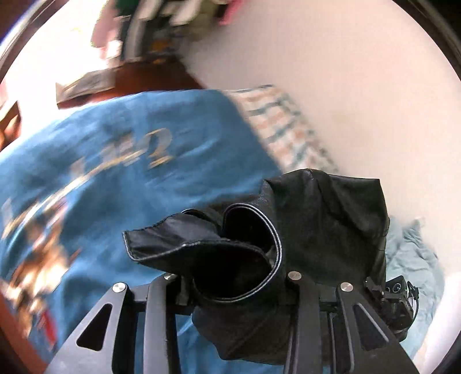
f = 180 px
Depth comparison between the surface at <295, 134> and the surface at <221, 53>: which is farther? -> The surface at <221, 53>
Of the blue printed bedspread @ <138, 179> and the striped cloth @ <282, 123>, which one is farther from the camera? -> The striped cloth
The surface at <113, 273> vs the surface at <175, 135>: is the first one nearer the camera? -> Yes
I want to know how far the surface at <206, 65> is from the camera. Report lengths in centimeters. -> Approx. 121.6 centimetres
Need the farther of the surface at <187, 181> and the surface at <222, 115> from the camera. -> The surface at <222, 115>
